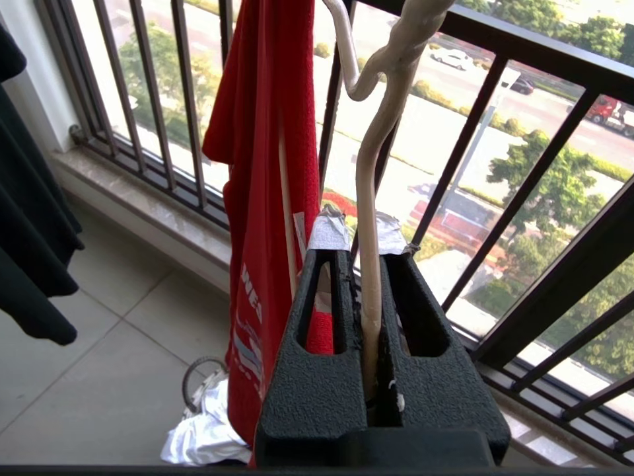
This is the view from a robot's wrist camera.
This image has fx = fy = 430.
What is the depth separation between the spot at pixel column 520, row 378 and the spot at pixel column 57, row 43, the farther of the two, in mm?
191
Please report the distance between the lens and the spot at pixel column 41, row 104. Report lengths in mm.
1183
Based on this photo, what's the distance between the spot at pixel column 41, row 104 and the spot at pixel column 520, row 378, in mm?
1397
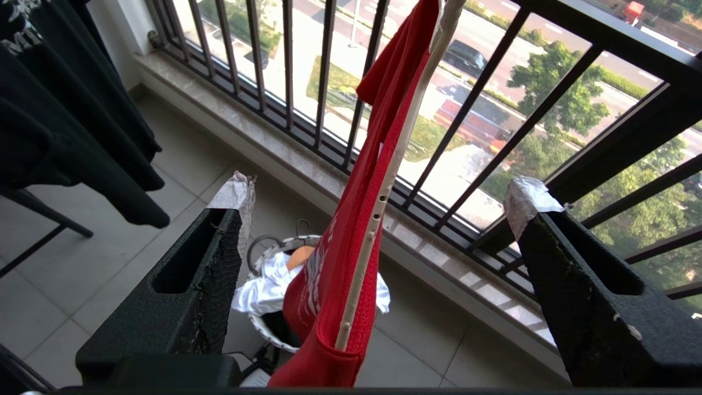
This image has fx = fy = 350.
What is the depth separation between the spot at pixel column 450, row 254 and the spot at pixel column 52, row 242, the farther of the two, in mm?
166
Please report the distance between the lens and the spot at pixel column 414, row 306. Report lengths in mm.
1163
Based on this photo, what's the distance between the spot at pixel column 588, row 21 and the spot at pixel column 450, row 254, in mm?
714
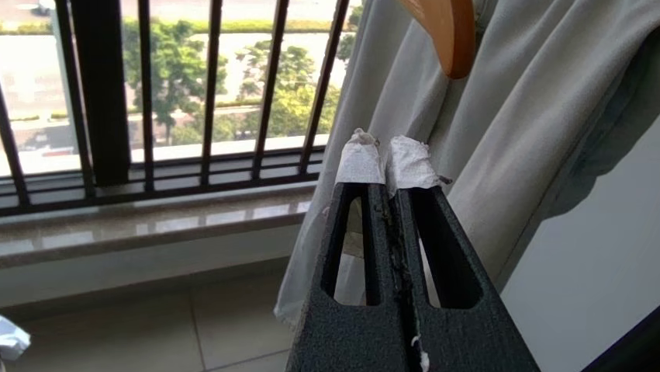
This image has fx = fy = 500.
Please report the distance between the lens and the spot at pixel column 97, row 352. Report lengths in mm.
1016
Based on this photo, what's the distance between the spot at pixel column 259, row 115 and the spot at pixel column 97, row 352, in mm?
577
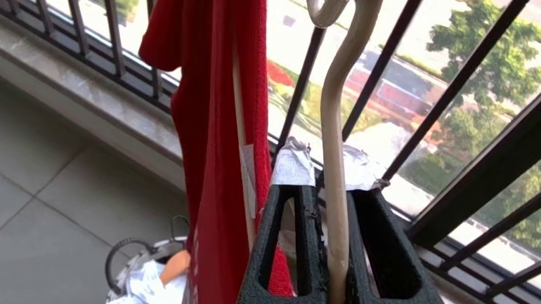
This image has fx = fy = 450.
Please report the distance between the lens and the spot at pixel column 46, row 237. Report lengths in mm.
1187
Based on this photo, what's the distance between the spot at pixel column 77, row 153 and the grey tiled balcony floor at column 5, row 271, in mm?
355
